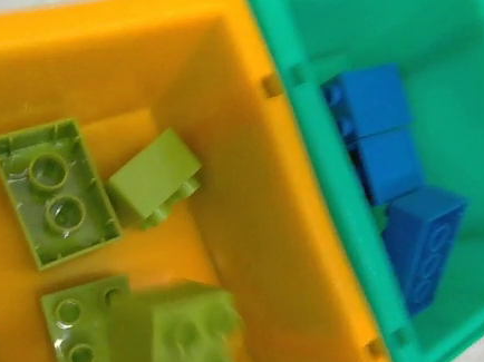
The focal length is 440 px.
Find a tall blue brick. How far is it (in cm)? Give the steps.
Pixel: (367, 98)
Endpoints: (358, 70), (376, 132)
Span in pixels = √((376 − 358)² + (132 − 70)²) = 65 px
Actual span ≈ 3.0 cm
Distance = focal length × actual span / span in pixels = 440 × 3.0 / 65 = 20.3 cm
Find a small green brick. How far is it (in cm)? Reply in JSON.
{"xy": [77, 312], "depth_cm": 15.9}
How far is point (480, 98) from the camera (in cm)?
19.4
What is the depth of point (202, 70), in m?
0.148
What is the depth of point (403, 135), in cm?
21.5
